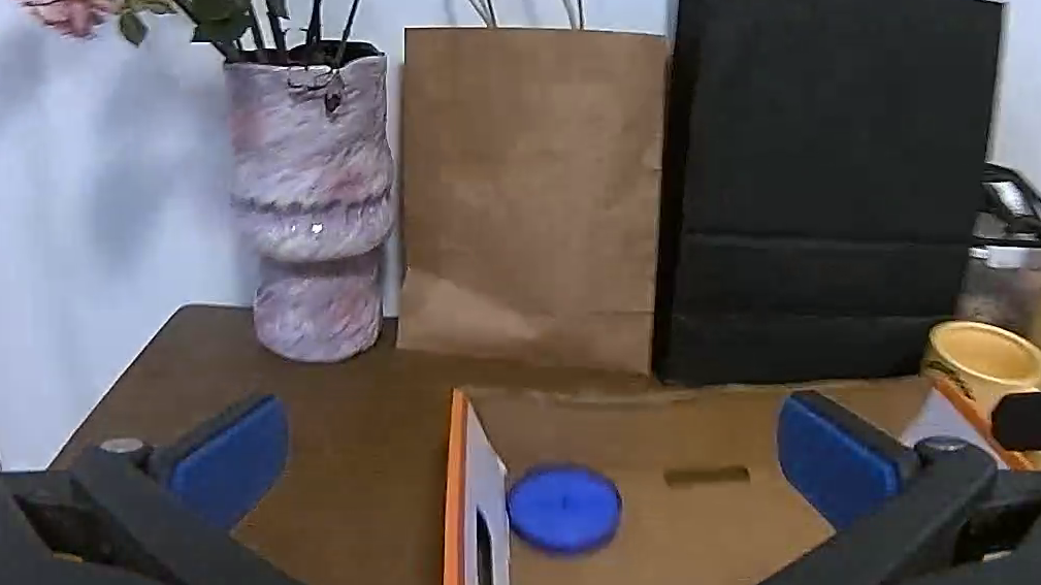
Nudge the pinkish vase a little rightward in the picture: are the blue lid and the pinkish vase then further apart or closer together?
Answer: closer together
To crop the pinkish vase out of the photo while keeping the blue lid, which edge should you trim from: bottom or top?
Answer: top
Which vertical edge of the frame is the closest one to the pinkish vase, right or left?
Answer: left
